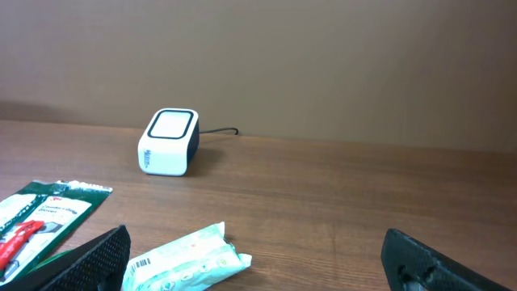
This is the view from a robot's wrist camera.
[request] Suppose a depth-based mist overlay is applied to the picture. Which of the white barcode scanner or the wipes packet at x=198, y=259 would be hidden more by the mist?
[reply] The white barcode scanner.
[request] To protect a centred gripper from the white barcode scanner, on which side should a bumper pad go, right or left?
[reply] Left.
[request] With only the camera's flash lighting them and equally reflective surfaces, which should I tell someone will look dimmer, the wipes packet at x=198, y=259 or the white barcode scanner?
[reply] The white barcode scanner.
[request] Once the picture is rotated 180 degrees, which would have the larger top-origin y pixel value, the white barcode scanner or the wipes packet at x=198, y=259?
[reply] The white barcode scanner.
